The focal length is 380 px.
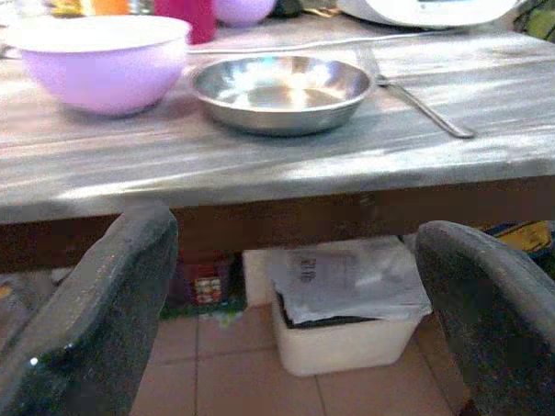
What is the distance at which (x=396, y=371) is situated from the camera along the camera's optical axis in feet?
2.917

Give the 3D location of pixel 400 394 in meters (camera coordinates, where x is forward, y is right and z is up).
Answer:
(0.852, 0.280, -0.426)

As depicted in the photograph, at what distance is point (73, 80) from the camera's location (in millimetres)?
278

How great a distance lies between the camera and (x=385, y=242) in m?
0.792

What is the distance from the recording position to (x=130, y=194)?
0.239 m

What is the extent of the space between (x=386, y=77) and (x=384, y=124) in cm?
12.1

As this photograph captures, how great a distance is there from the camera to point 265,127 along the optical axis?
0.889ft

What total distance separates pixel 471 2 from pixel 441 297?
661 mm

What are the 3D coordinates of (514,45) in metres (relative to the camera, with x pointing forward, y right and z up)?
(0.543, 0.346, 0.239)

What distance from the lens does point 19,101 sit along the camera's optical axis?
0.347 meters

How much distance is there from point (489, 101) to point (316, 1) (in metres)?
0.509

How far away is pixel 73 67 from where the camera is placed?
268 millimetres

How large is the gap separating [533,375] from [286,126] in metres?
0.228

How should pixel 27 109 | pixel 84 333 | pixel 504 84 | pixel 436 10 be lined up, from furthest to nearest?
pixel 436 10 → pixel 504 84 → pixel 27 109 → pixel 84 333

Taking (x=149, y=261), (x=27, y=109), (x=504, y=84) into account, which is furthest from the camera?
(x=504, y=84)

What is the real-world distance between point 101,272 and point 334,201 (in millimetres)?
211

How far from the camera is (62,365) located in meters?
0.053

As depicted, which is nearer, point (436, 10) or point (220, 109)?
point (220, 109)

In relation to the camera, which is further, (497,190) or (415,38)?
(415,38)

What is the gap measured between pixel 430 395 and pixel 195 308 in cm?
61.1

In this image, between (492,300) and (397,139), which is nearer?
(492,300)

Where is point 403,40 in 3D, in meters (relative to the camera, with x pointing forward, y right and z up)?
(0.551, 0.188, 0.249)

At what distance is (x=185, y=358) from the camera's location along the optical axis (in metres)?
0.900
